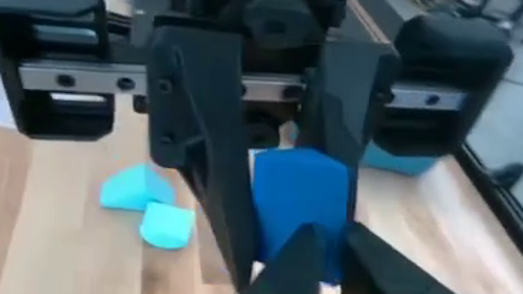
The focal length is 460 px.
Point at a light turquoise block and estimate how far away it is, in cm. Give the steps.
Location: (167, 225)
Endpoints: (141, 221), (191, 232)
Size in pixels = √((191 - 141)² + (232 - 221)²) = 51 px
Physical size ≈ 3.8 cm
Depth = focal length × physical size / size in pixels = 460 × 3.8 / 51 = 34.3 cm
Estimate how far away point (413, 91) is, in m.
0.181
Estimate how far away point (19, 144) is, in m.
0.380
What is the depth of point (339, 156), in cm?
14.0
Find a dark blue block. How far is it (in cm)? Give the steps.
Location: (301, 183)
Endpoints: (258, 212), (346, 218)
Size in pixels = √((346 - 258)² + (218 - 212)²) = 88 px
Physical size ≈ 2.3 cm
Depth = focal length × physical size / size in pixels = 460 × 2.3 / 88 = 12.0 cm
